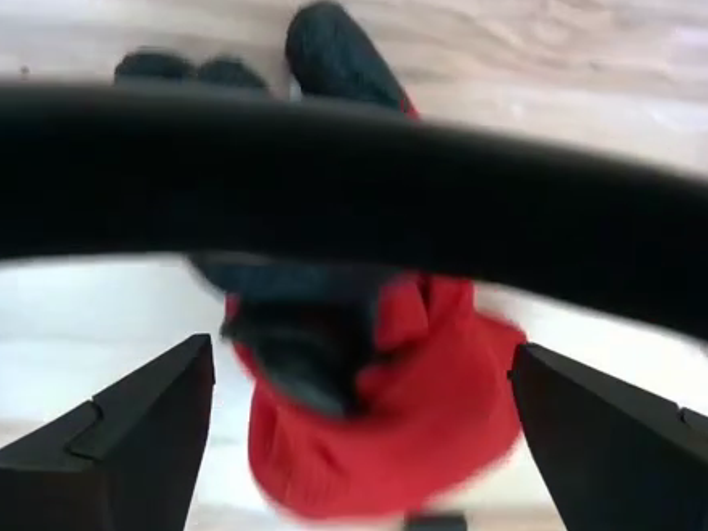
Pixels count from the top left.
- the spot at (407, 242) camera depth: 3.3in.
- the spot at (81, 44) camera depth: 4.7in.
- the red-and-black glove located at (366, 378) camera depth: 4.5in.
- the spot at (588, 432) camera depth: 3.3in.
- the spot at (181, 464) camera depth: 3.4in.
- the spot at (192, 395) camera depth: 3.5in.
